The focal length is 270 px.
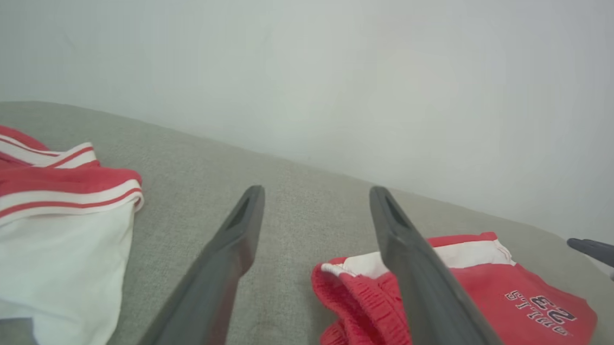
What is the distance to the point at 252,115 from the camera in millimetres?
536

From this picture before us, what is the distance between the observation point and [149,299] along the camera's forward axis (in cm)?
16.3

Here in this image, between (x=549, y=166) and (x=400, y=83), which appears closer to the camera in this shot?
(x=400, y=83)

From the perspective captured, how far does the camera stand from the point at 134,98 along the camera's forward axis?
1.647ft

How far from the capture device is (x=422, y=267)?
69 mm

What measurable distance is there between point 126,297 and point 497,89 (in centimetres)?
69.9

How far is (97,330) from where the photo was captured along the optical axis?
0.436ft

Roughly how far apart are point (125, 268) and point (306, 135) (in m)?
0.437

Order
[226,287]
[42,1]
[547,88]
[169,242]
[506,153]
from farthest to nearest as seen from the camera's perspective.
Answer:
[506,153]
[547,88]
[42,1]
[169,242]
[226,287]

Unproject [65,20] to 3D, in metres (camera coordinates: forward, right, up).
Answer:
(0.433, -0.408, 0.258)

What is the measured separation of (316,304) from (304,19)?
0.456m

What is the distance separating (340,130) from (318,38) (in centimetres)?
18.2

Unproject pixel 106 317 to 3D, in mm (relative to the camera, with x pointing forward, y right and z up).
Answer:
(139, -114, -82)

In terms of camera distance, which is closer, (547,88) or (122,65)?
(122,65)

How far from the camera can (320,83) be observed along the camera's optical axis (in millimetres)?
516

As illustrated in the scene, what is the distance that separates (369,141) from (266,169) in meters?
0.310

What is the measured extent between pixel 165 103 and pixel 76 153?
33.3 centimetres

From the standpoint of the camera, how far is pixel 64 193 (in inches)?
6.71

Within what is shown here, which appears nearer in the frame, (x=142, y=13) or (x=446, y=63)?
(x=142, y=13)

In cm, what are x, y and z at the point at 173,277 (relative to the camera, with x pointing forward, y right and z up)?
(18.0, -9.4, -7.5)

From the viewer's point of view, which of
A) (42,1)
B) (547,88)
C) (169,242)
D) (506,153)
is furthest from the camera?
(506,153)

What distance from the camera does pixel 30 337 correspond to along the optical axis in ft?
0.417

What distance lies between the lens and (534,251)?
398 millimetres
